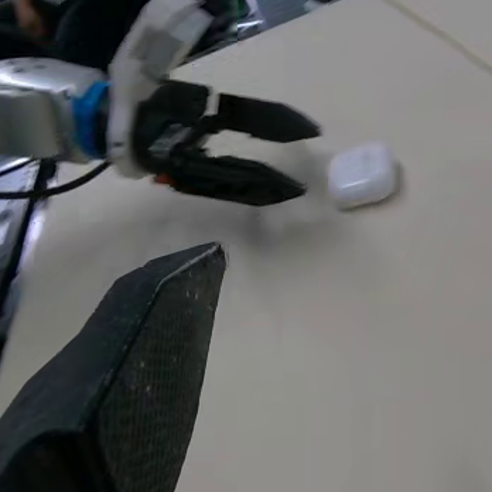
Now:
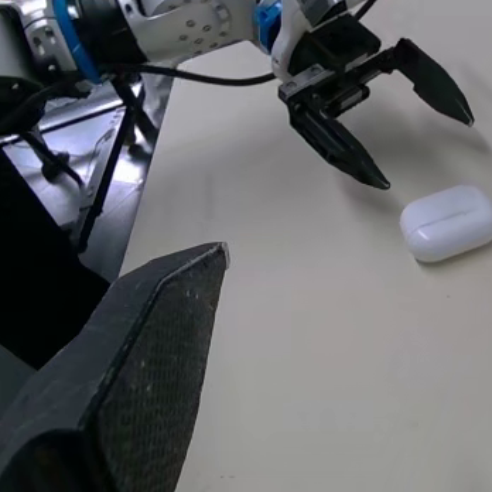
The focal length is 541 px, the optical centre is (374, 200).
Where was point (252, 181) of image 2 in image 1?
[154, 217]
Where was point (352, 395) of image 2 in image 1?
[254, 407]
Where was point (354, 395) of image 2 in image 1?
[255, 407]
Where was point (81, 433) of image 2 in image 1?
on the gripper
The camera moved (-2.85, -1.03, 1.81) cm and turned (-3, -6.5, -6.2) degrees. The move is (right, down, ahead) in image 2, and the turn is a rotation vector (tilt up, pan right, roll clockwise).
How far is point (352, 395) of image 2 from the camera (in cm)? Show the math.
In image 1: (254, 407)
Lens distortion: small
Corrected for the turn = (254, 407) rotated by (3, 6.5, 6.2) degrees = (299, 361)
Shift in x = 299 − 352 = -53 px
Pixels from centre = 299 − 374 = -75 px
Depth = (focal length × move right − pixels from centre × move ahead) ÷ shift = (541 × (-2.85) − (-75) × 1.81) ÷ (-53) = (-1541.85 − (-135.75)) ÷ (-53) = -1406.1 ÷ (-53) = 26.5 cm
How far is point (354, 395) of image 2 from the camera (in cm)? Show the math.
In image 1: (255, 407)
Lens distortion: small
Corrected for the turn = (255, 407) rotated by (3, 6.5, 6.2) degrees = (300, 361)
Shift in x = 300 − 354 = -54 px
Pixels from centre = 300 − 374 = -74 px
Depth = (focal length × move right − pixels from centre × move ahead) ÷ shift = (541 × (-2.85) − (-74) × 1.81) ÷ (-54) = (-1541.85 − (-133.94)) ÷ (-54) = -1407.91 ÷ (-54) = 26.1 cm
